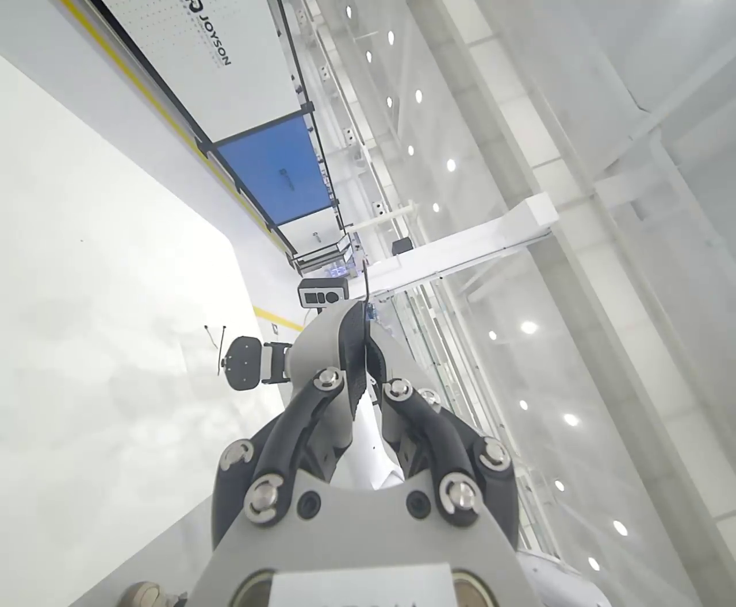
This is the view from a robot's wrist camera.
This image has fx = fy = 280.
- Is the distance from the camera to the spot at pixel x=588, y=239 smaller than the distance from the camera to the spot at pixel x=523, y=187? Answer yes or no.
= Yes
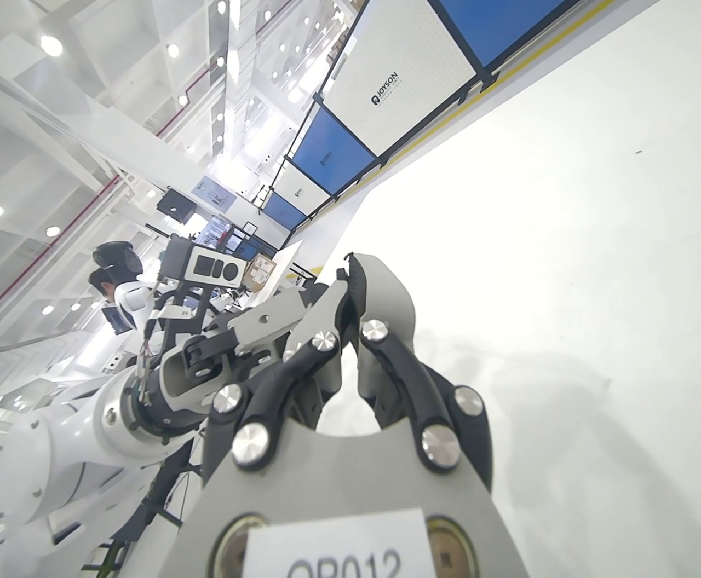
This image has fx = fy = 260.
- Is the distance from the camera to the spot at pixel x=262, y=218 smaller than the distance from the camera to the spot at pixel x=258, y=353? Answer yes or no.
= No
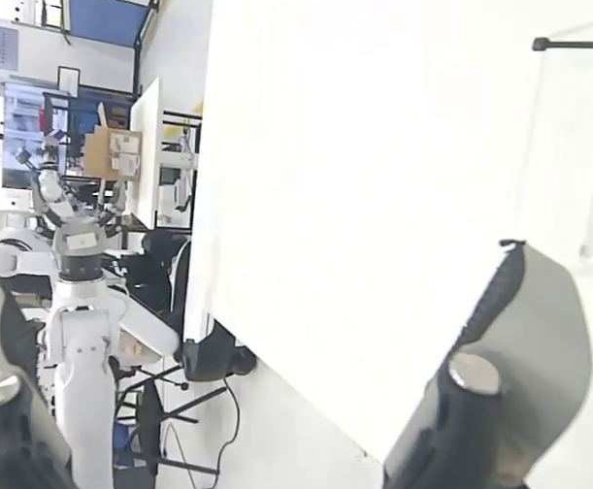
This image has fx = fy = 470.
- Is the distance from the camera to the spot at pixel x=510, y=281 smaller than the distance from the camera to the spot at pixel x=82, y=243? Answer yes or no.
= Yes
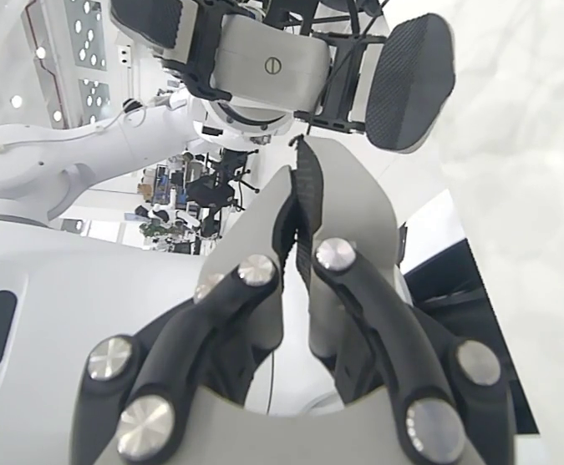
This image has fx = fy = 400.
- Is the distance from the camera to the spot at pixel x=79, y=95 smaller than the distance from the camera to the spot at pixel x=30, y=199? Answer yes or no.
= No
